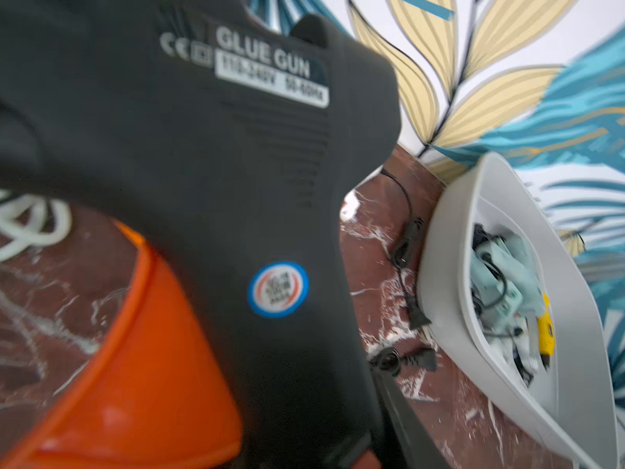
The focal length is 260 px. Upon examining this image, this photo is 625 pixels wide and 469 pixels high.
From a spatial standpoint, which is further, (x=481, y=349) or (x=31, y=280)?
(x=481, y=349)

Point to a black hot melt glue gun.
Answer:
[198,170]

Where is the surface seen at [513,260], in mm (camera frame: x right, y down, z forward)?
(317, 38, 403)

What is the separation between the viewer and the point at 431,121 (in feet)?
1.402

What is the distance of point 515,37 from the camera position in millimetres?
308

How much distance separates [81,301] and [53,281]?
2.0 cm

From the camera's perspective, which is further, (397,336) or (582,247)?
(582,247)

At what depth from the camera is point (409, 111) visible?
0.421 m

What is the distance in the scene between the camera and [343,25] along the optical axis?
0.343m

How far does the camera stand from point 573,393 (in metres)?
0.490

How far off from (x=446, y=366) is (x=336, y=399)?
390 millimetres

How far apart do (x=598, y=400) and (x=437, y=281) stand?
0.450 meters

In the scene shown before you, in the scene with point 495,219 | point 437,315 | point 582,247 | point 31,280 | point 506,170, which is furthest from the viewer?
point 582,247

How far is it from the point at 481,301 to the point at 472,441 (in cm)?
18.6

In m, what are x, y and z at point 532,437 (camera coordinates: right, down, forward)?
(0.383, 0.330, 0.444)

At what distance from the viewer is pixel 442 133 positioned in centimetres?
44.1

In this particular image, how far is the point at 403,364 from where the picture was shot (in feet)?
1.083

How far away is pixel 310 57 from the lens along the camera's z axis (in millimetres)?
64
